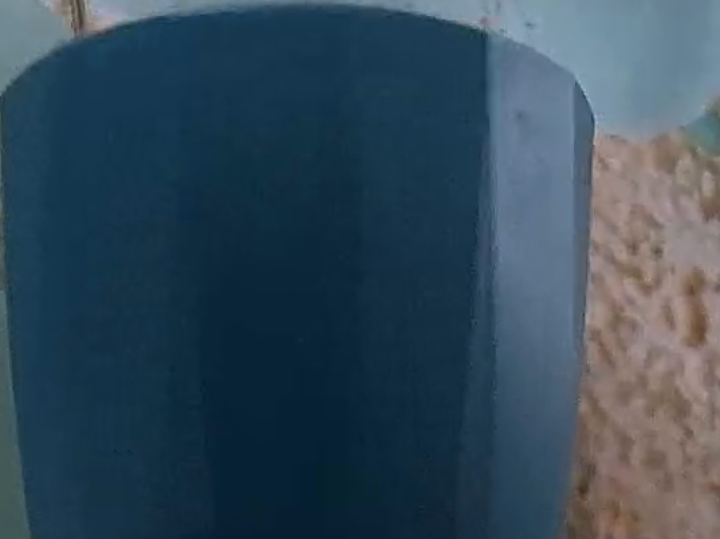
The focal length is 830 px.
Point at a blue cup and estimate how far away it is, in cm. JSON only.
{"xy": [295, 468], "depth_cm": 7.4}
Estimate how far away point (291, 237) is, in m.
0.071
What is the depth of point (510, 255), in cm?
7.5
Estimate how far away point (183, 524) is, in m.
0.075
